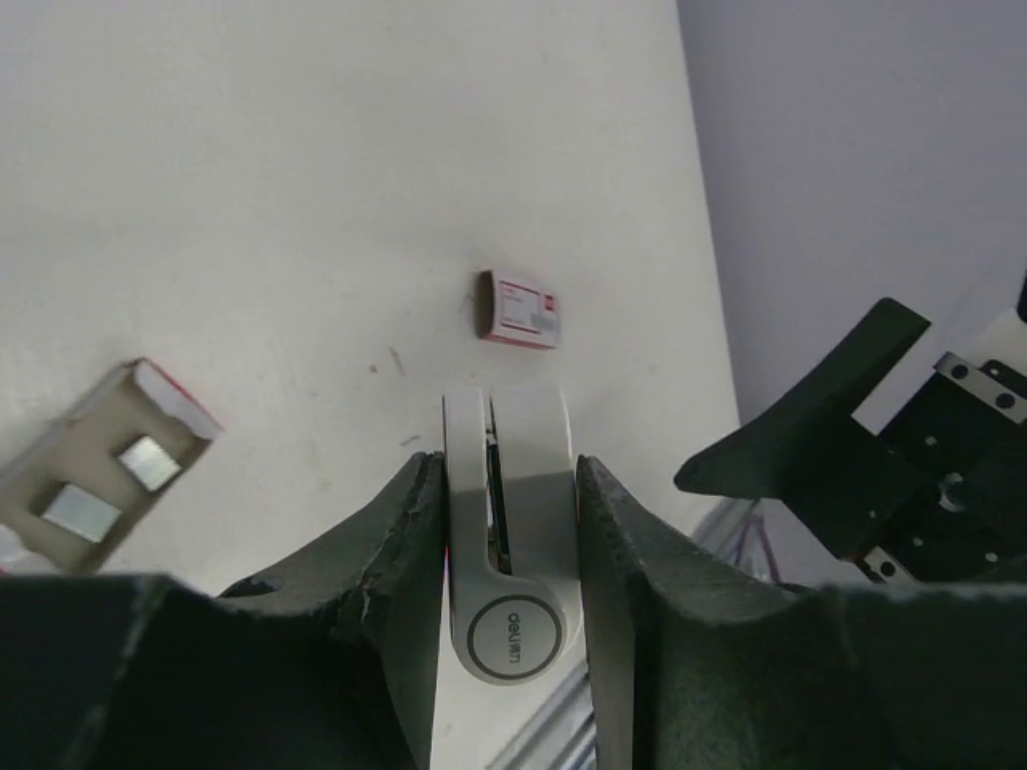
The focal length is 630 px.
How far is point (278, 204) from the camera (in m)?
0.27
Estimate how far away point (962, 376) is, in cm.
25.2
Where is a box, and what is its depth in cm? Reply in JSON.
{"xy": [137, 401], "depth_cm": 21.8}
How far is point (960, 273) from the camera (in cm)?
59.9
